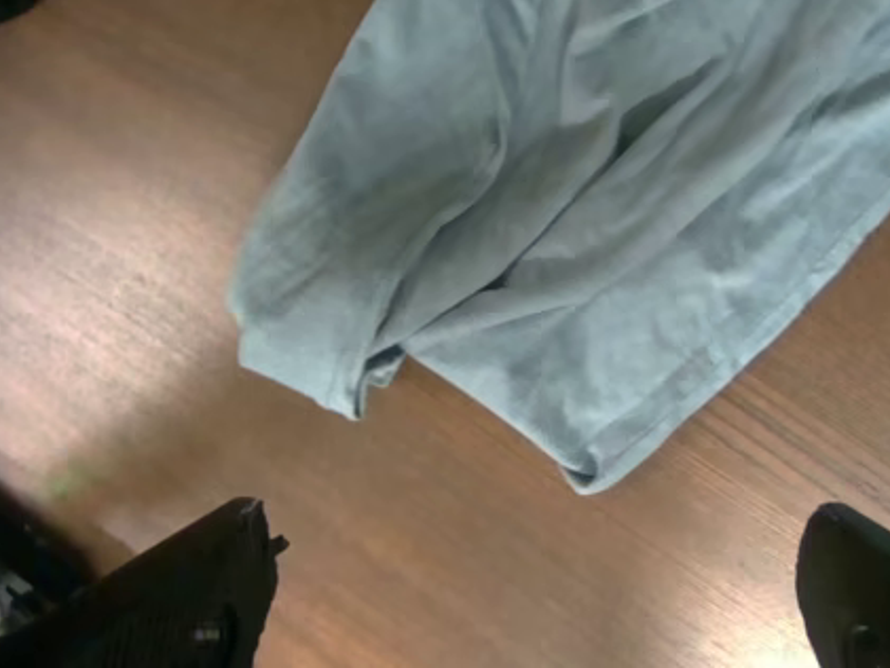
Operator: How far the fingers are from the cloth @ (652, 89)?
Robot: 0.265 m
